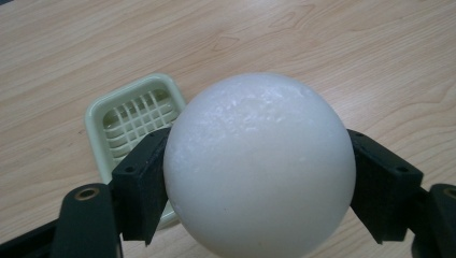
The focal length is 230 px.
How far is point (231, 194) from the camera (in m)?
0.068
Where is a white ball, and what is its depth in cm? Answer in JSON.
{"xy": [260, 171], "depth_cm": 6.8}
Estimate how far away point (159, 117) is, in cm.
21.3
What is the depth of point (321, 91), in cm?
23.3
